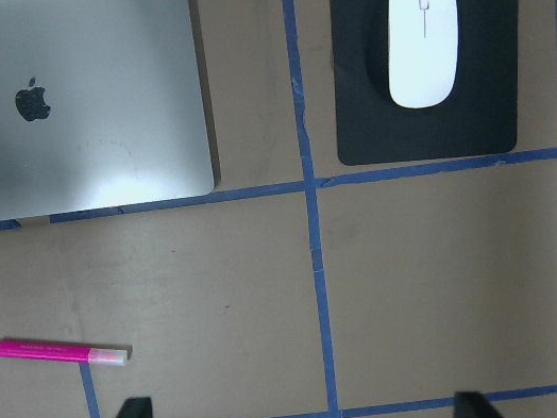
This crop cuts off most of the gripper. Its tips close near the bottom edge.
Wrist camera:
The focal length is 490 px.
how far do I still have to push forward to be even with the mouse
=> Something like 27.5 cm.
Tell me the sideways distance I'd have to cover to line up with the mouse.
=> 12.2 cm to the right, approximately.
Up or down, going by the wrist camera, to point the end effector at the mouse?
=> Shift up, then it points at the mouse.
